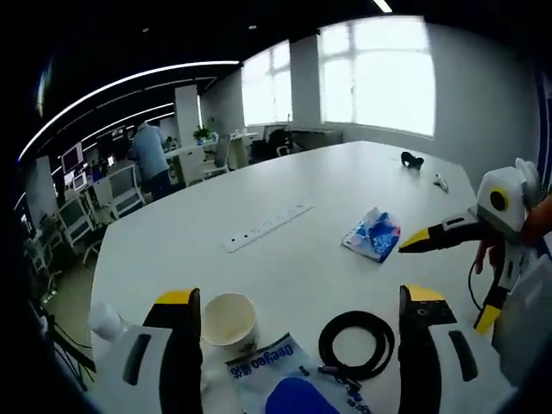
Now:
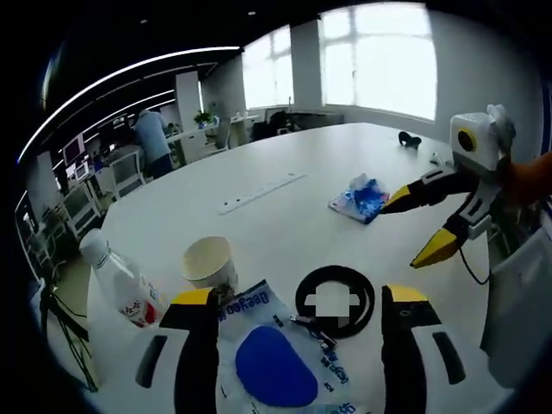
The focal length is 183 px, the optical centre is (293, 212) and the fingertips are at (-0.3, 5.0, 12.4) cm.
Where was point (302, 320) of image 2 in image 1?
[329, 369]
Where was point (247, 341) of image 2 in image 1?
[275, 392]
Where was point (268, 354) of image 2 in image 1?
[297, 403]
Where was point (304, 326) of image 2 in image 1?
[330, 374]
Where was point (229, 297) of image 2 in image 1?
[253, 352]
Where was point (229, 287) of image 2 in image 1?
[253, 344]
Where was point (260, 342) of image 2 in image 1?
[289, 393]
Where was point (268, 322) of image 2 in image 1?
[295, 373]
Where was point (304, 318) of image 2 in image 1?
[330, 368]
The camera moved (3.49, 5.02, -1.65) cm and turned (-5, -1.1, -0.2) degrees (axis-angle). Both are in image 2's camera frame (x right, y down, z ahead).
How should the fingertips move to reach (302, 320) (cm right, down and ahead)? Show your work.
Same point in image 1: (329, 369)
Lens distortion: too large to triangulate
Depth ≈ 18.8 cm
Right of the camera ≈ 1.1 cm
Down from the camera ≈ 12.6 cm
Offset = (right, down, depth) - fingertips = (1.1, 12.6, 18.8) - (-0.3, 5.0, 12.4) = (1.4, 7.6, 6.4) cm
Is that point where the fingertips would close? no
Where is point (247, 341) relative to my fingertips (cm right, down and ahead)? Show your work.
Same point in image 1: (275, 392)
Lens distortion: too large to triangulate
Depth ≈ 17.2 cm
Right of the camera ≈ -5.4 cm
Down from the camera ≈ 15.2 cm
Offset = (right, down, depth) - fingertips = (-5.4, 15.2, 17.2) - (-0.3, 5.0, 12.4) = (-5.1, 10.2, 4.8) cm
Is that point where the fingertips would close? no
